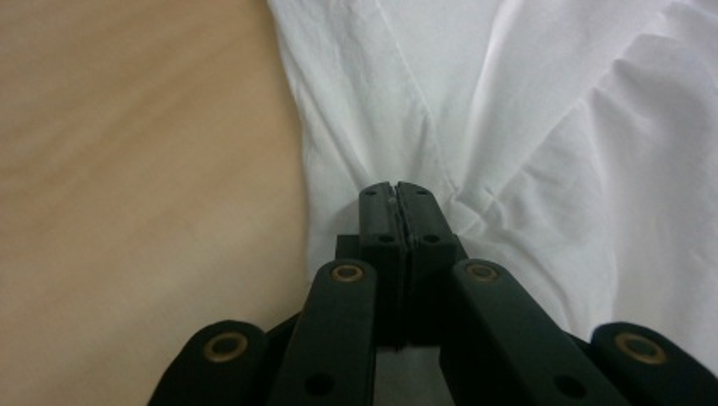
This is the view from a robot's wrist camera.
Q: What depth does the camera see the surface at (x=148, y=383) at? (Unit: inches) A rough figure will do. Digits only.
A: 4
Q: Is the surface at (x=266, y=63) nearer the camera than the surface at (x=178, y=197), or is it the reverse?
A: surface at (x=178, y=197)
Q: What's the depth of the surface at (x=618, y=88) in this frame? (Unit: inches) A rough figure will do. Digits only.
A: 5
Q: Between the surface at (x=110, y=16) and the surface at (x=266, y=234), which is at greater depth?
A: surface at (x=110, y=16)
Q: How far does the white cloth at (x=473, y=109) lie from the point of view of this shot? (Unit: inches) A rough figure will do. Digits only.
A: 5
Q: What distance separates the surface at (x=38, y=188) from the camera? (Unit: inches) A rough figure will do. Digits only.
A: 5
